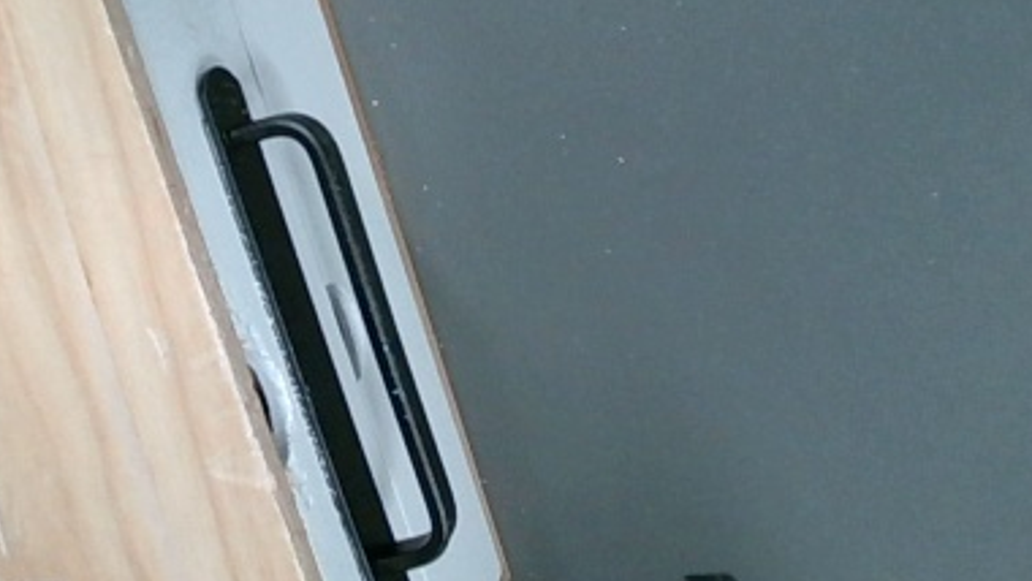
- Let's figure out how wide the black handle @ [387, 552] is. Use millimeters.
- To fit around the black handle @ [387, 552], the fingers should spread 37 mm.
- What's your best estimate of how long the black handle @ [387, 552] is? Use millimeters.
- Measured along its longest side, the black handle @ [387, 552] is about 164 mm.
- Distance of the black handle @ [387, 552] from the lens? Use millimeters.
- The black handle @ [387, 552] lies at roughly 375 mm from the camera.
